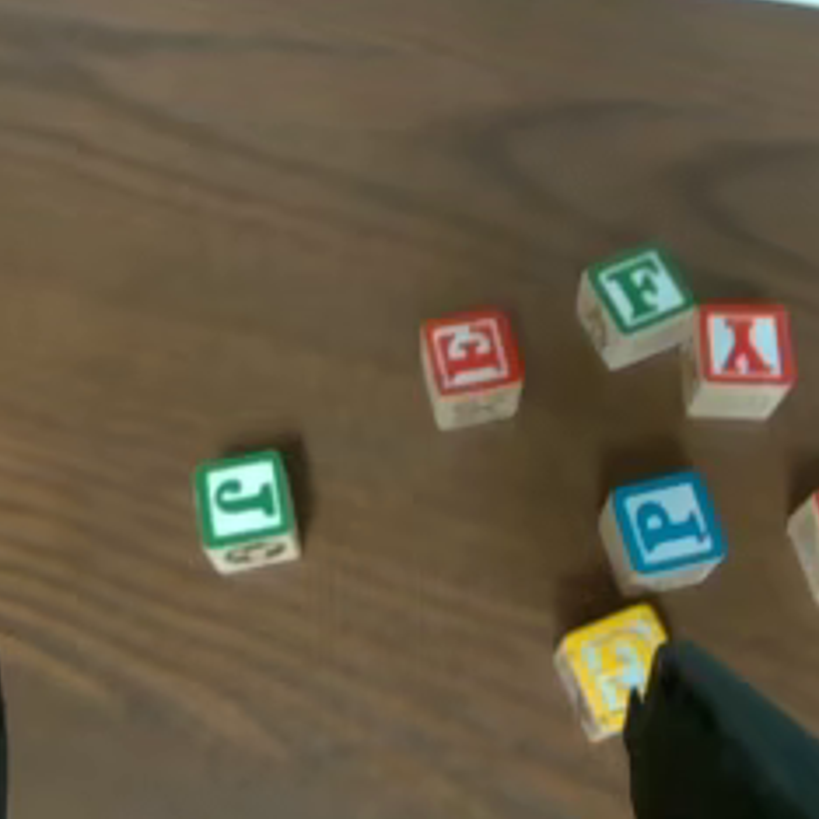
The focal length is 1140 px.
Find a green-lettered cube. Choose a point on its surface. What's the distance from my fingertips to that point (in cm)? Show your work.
Where the fingertips would meet: pixel (298, 707), depth ≈ 9.5 cm
Green-lettered cube: pixel (243, 495), depth ≈ 38.2 cm
Ahead = object depth − fingertip depth = 38.2 − 9.5 = 28.7 cm
Right of the fingertips ≈ -2.1 cm
Down from the fingertips ≈ 3.0 cm
Total distance = √(ahead² + right² + down²) = √(28.7² + (-2.1)² + 3.0²) = 28.9 cm
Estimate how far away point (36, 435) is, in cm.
43.2
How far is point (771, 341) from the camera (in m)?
0.39
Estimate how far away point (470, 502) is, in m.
0.40
